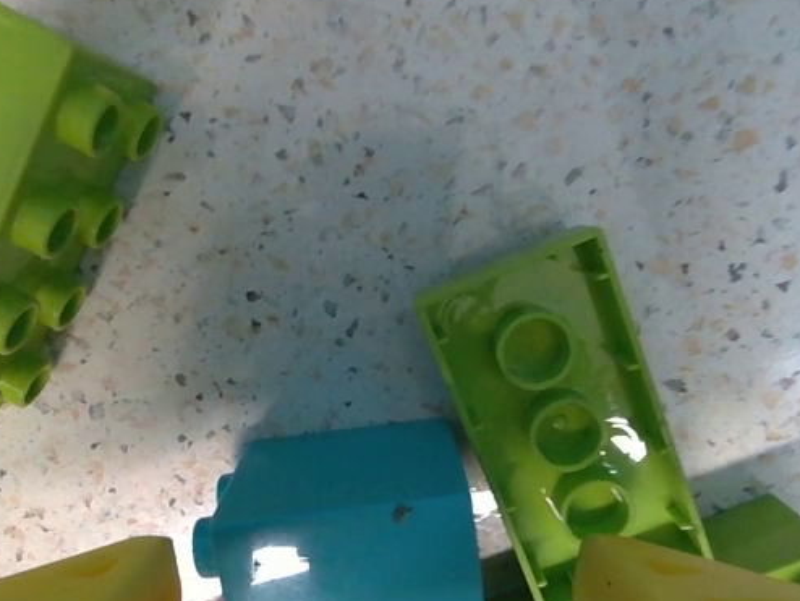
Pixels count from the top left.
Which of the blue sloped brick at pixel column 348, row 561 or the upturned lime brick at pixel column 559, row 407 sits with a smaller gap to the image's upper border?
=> The upturned lime brick.
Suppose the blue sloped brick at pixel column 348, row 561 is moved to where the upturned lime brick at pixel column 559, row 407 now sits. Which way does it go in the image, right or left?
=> Right.
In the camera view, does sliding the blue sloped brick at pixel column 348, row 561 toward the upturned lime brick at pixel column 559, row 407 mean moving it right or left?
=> Right.
